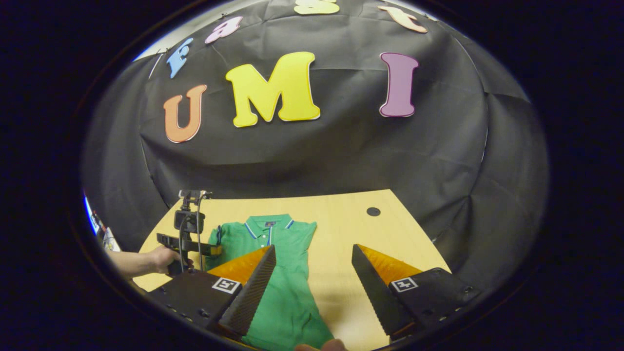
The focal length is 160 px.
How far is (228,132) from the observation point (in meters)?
0.542

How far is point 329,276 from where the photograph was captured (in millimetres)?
325

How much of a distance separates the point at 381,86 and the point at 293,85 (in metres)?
0.310

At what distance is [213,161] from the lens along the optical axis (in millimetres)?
596

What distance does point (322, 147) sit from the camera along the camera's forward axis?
572mm

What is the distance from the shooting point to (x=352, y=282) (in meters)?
0.301

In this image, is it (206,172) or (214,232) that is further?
(206,172)

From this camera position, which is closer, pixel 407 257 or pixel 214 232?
pixel 407 257

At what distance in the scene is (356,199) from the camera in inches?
24.29

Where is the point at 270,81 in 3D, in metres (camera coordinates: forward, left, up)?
(0.438, 0.151, 0.401)

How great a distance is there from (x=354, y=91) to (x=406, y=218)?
54.1 cm

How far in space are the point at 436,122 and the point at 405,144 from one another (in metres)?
0.195

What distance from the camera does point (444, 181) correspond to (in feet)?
1.611

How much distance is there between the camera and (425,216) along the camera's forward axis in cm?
57.3

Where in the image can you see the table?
(351, 229)

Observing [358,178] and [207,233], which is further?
[358,178]

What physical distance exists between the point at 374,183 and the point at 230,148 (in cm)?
63.8

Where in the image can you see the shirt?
[278,253]

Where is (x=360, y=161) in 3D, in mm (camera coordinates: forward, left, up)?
(600, -194, 85)
